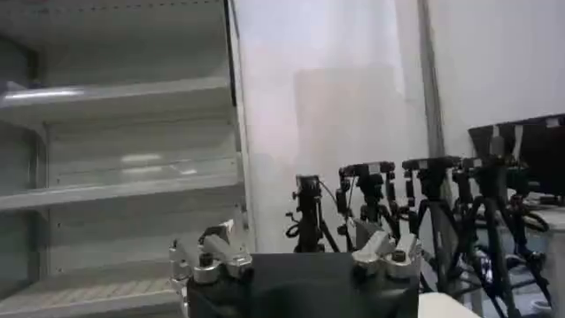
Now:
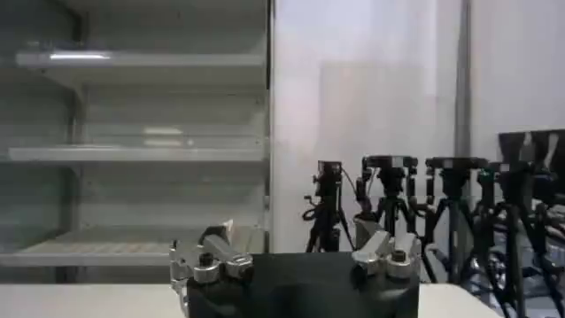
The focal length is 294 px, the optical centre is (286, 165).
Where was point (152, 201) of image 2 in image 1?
[129, 236]
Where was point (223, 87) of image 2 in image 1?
[192, 111]
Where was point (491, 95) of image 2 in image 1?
[457, 92]
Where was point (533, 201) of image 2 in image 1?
[508, 192]
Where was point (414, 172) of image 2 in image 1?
[392, 176]
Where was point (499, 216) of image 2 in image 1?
[478, 210]
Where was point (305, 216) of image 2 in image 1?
[289, 233]
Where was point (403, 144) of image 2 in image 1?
[379, 149]
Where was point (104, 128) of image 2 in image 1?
[71, 166]
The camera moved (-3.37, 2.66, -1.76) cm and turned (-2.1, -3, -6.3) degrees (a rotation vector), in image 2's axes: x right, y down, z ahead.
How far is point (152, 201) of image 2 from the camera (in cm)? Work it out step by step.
Same point in image 1: (129, 236)
Lens distortion: small
Corrected for the turn = (129, 236) rotated by (2.1, 3, 6.3) degrees = (143, 207)
Parallax in x = 143 - 152 = -9 px, too small to triangulate
Depth: about 137.9 cm
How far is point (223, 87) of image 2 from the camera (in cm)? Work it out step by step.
Same point in image 1: (192, 111)
Lens distortion: small
Corrected for the turn = (192, 111) rotated by (2.1, 3, 6.3) degrees = (215, 92)
Parallax in x = 215 - 223 = -8 px, too small to triangulate
Depth: about 139.7 cm
